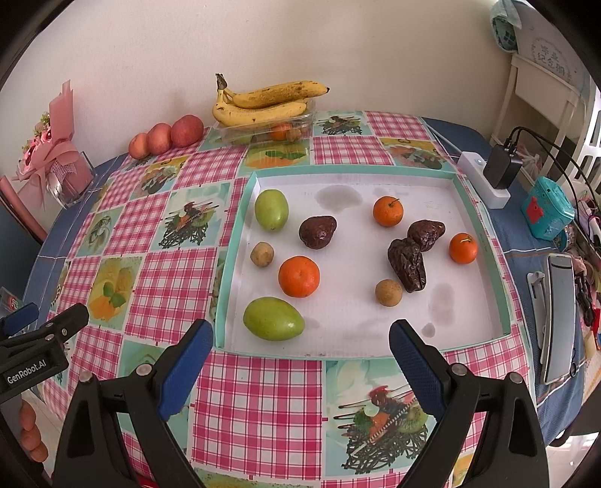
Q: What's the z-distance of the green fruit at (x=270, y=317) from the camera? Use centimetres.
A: 18.7 centimetres
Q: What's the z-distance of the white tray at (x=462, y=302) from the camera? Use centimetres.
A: 20.2 centimetres
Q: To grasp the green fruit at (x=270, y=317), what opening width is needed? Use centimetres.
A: 3.7 centimetres
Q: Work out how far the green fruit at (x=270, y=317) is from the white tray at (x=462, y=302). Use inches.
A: 7.9 inches
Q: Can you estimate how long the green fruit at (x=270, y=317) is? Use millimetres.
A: 54 millimetres
